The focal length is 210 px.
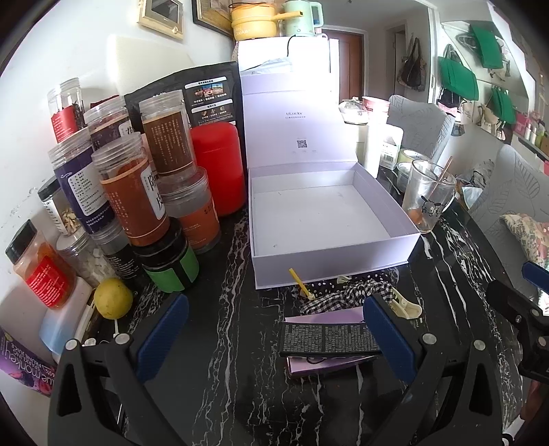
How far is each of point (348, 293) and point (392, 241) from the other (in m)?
0.10

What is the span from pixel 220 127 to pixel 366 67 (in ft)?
12.31

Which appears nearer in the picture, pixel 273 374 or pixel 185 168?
pixel 273 374

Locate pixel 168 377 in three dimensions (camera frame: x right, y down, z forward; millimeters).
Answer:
(-114, 157, 168)

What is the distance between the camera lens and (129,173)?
15.8cm

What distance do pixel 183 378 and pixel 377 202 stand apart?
0.38m

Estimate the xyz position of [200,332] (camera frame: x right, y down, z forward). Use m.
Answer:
(-0.083, 0.115, 0.213)

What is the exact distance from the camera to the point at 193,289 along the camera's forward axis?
25.7 centimetres

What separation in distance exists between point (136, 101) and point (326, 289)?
0.43 metres

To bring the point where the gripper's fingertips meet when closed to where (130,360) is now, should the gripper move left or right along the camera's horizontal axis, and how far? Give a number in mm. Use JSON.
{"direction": "left", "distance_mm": 53}

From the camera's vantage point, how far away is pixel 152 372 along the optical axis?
0.198ft

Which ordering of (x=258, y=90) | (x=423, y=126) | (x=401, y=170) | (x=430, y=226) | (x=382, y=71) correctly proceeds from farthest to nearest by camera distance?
(x=382, y=71)
(x=423, y=126)
(x=258, y=90)
(x=401, y=170)
(x=430, y=226)

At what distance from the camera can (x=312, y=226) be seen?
1.087 feet

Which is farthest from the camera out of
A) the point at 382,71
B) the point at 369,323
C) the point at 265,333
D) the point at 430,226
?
the point at 382,71

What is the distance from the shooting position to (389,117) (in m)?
0.76

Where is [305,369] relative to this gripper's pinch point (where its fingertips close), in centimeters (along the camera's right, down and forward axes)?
(2.5, 7.0, 0.5)

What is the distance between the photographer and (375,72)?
90.78 inches

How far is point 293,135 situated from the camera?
1.296 feet

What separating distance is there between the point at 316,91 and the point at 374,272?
440 mm

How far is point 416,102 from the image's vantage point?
0.62 metres

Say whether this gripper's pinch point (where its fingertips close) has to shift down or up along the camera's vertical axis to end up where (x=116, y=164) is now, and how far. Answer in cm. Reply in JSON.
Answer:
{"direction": "up", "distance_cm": 9.8}

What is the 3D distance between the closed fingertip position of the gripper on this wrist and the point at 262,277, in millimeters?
113

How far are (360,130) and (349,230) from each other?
10.34 inches

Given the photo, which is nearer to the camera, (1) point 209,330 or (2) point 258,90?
(1) point 209,330

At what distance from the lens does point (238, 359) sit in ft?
0.62

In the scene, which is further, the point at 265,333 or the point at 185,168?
the point at 185,168

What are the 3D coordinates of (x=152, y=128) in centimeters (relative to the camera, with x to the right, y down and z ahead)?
(-14.2, -12.2, 19.7)
